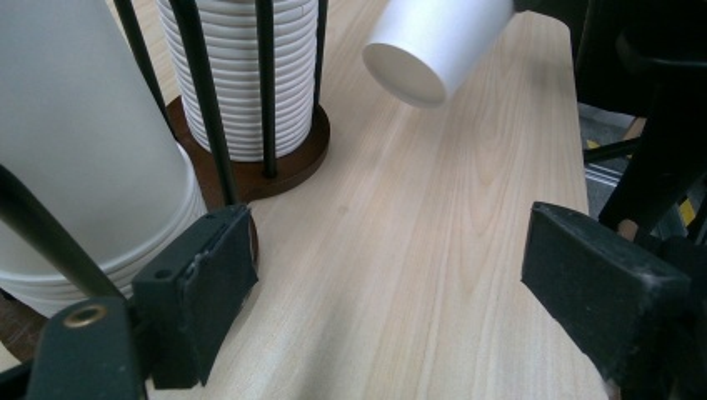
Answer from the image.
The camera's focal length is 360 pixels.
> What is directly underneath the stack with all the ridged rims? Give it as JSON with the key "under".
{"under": "a dark brown rounded base"}
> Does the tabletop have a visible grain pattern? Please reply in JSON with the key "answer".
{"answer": "yes"}
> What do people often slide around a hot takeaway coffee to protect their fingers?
A cardboard sleeve
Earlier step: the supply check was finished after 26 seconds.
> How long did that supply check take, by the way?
The supply check took 26 seconds.
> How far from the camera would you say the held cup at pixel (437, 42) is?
Depth: 17.5 cm.
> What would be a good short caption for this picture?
Robot gripper beside stacked paper cups
